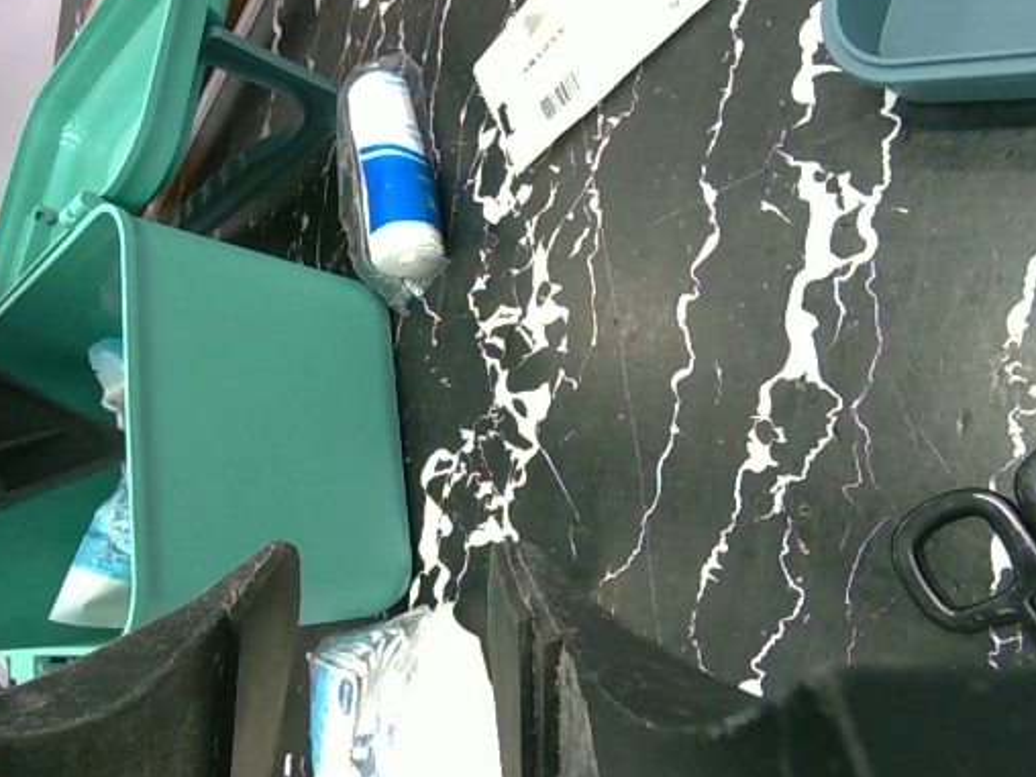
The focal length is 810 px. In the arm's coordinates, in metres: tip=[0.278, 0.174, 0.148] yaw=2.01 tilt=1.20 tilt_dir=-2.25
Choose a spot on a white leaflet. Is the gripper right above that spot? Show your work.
White leaflet: at (598, 29)
Going straight down, the gripper lands at: (729, 555)
Offset right in the picture ≈ -0.033 m
Offset up in the picture ≈ 0.183 m
Picture right, in the arm's axes = (cos(yaw), sin(yaw)) = (cos(2.01), sin(2.01)) = (-0.425, 0.905)
Picture up, in the arm's axes = (-sin(yaw), cos(yaw)) = (-0.905, -0.425)
Move = offset right · picture right + offset up · picture up = -0.033 · (-0.425, 0.905) + 0.183 · (-0.905, -0.425) = (-0.152, -0.108) m
Goal = tip + move = (0.278, 0.174) + (-0.152, -0.108) = (0.126, 0.066) m
Distance to move = √((-0.152)² + (-0.108)²) = 0.186 m
Lined up (within 0.02 m)? 0.186 ≥ 0.02, so no
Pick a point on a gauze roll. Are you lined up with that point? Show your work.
Gauze roll: at (394, 172)
Going straight down, the gripper lands at: (729, 555)
Offset right in the picture ≈ -0.117 m
Offset up in the picture ≈ 0.153 m
Picture right, in the arm's axes = (cos(yaw), sin(yaw)) = (cos(2.01), sin(2.01)) = (-0.425, 0.905)
Picture up, in the arm's axes = (-sin(yaw), cos(yaw)) = (-0.905, -0.425)
Move = offset right · picture right + offset up · picture up = -0.117 · (-0.425, 0.905) + 0.153 · (-0.905, -0.425) = (-0.089, -0.171) m
Goal = tip + move = (0.278, 0.174) + (-0.089, -0.171) = (0.189, 0.003) m
Distance to move = √((-0.089)² + (-0.171)²) = 0.193 m
Lined up (within 0.02 m)? 0.193 ≥ 0.02, so no
